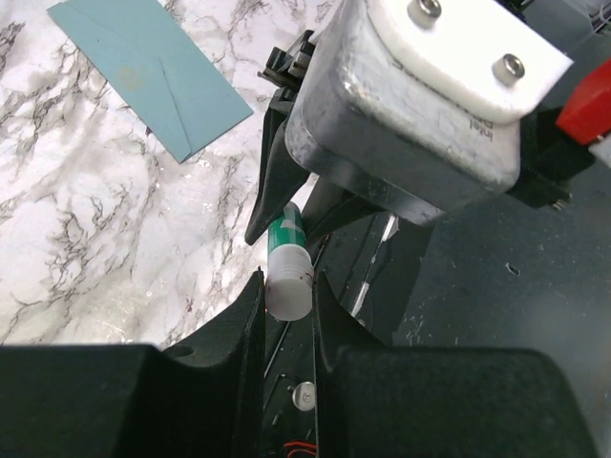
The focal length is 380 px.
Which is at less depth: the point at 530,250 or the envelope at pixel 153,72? envelope at pixel 153,72
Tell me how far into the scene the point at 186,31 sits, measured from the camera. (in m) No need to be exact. 0.45
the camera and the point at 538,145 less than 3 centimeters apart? nope
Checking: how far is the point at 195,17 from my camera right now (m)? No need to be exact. 0.46
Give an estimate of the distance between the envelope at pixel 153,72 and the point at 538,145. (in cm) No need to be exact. 45
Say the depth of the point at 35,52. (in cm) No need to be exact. 39
